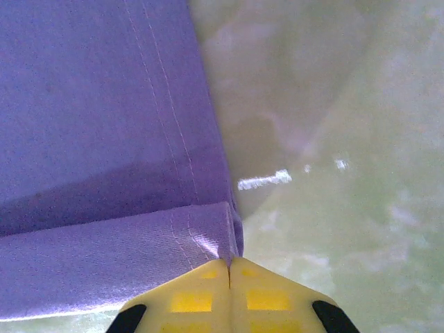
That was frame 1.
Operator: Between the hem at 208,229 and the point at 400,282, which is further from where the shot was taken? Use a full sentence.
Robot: As for the point at 400,282 and the hem at 208,229, the farther away is the point at 400,282.
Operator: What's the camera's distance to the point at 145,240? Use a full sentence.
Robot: Along the camera's viewing axis, the point at 145,240 is 4.6 inches out.
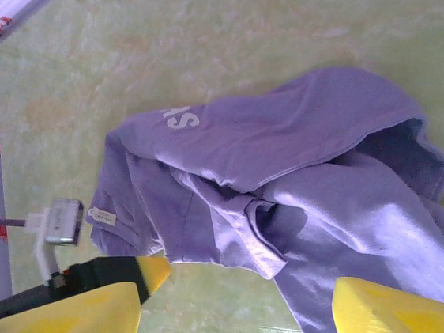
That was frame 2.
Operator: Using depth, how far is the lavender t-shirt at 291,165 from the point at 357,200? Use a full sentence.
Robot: The vector from the lavender t-shirt at 291,165 to the point at 357,200 has a length of 2.1 inches.
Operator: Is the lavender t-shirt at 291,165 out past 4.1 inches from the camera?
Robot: yes
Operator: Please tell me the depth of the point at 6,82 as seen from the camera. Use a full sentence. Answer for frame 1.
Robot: The range from the camera to the point at 6,82 is 4.3 inches.
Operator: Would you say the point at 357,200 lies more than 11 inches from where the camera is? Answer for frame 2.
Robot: no
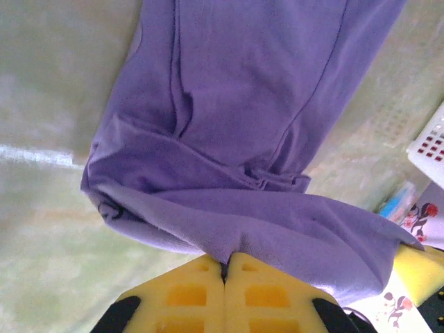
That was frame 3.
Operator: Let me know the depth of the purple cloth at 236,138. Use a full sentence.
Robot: Along the camera's viewing axis, the purple cloth at 236,138 is 8.4 inches out.
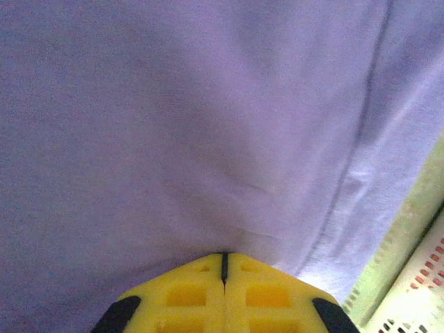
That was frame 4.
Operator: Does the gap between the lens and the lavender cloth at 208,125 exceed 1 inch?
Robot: yes
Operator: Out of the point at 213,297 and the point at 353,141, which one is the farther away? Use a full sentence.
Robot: Checking the point at 213,297 against the point at 353,141, the farther from the camera turns out to be the point at 353,141.
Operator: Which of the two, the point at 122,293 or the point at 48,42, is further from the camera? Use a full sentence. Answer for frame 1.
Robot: Between the point at 122,293 and the point at 48,42, the one lying at greater depth is the point at 122,293.
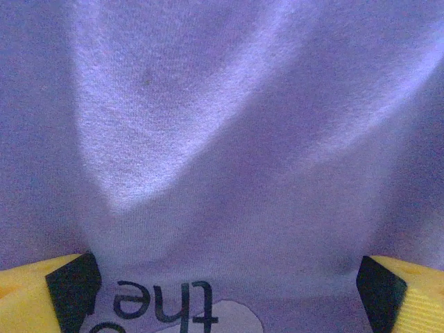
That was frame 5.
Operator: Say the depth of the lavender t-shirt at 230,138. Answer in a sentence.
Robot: The distance from the camera to the lavender t-shirt at 230,138 comes out to 3.5 inches.
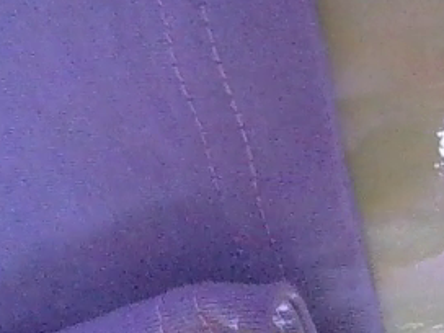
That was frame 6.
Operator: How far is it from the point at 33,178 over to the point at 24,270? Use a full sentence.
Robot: In the real scene, the point at 33,178 and the point at 24,270 are separated by 0.8 inches, point to point.
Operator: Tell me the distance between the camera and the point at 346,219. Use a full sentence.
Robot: From the viewpoint of this photo, the point at 346,219 is 4.1 inches away.
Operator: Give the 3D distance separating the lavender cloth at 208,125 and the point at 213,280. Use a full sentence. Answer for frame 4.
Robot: The actual distance between the lavender cloth at 208,125 and the point at 213,280 is close to 1.7 inches.
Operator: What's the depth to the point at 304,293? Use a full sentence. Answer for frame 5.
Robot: The photo places the point at 304,293 at a depth of 4.2 inches.
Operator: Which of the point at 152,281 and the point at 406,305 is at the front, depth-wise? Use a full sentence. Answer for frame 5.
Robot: In the comparison between the point at 152,281 and the point at 406,305, the closer to the camera is the point at 406,305.
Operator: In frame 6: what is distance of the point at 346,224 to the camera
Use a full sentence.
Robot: Along the camera's viewing axis, the point at 346,224 is 4.1 inches out.
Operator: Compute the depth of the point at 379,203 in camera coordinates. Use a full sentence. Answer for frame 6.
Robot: Relative to the camera, the point at 379,203 sits at a depth of 4.0 inches.
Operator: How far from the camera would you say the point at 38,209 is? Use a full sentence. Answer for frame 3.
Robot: The distance between the lens and the point at 38,209 is 6.7 inches.
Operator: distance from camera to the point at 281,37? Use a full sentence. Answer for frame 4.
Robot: The photo places the point at 281,37 at a depth of 3.1 inches.
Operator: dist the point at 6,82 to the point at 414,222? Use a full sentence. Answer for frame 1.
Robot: The straight-line distance between the point at 6,82 and the point at 414,222 is 7.4 inches.
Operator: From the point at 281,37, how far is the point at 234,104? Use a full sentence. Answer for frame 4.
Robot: The 3D distance between the point at 281,37 and the point at 234,104 comes to 0.9 inches.
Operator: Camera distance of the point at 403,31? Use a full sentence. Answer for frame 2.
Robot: The range from the camera to the point at 403,31 is 9.6 inches.
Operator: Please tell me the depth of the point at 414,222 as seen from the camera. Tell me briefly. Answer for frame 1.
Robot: The scene depth at the point at 414,222 is 4.9 inches.
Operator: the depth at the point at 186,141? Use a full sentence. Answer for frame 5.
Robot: The camera is separated from the point at 186,141 by 3.4 inches.
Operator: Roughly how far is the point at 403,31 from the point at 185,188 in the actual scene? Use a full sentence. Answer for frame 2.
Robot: From the point at 403,31 to the point at 185,188 it is 9.8 inches.
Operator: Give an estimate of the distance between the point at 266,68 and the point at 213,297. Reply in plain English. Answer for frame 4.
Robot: Straight-line distance, the point at 266,68 to the point at 213,297: 2.5 inches.
